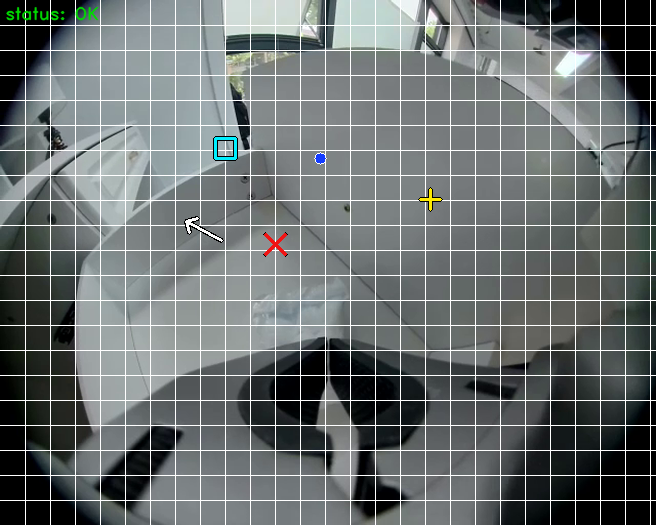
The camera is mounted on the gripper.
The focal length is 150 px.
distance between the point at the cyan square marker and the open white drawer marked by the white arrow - 102.5 cm
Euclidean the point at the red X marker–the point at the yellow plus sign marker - 17.8 cm
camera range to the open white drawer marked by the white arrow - 16.7 cm
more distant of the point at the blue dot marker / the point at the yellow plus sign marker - the point at the blue dot marker
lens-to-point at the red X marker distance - 19.8 cm
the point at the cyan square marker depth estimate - 76.5 cm
